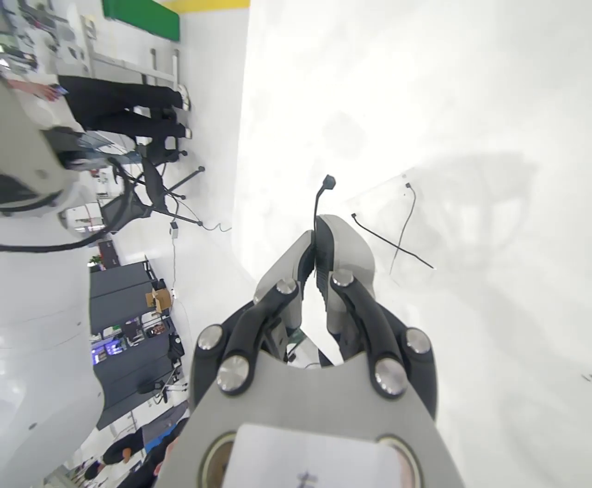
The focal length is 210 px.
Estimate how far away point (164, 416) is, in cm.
386.9
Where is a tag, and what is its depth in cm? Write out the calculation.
Pixel: (268, 456)
Opposite edges: (231, 456), (397, 456)
Span in pixels = 397 − 231 = 166 px
Physical span ≈ 3.6 cm
Depth = focal length × physical span / span in pixels = 210 × 3.6 / 166 = 4.6 cm
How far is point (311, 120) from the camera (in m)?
0.252
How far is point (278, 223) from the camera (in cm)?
33.3
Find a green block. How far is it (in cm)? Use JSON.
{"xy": [149, 15], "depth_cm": 163.3}
